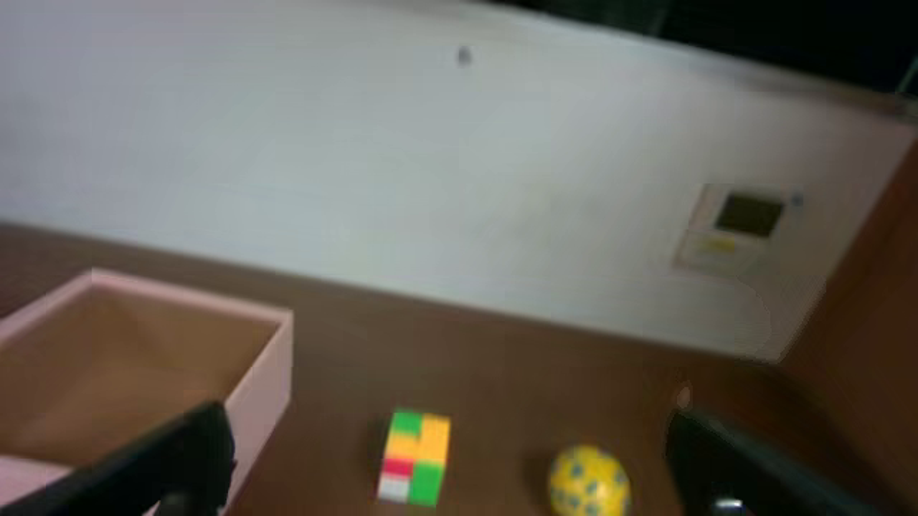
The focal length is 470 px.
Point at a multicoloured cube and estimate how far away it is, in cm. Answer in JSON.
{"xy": [419, 430], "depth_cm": 39.4}
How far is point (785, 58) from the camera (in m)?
0.583
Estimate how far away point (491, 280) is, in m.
0.669
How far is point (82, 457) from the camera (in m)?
0.366
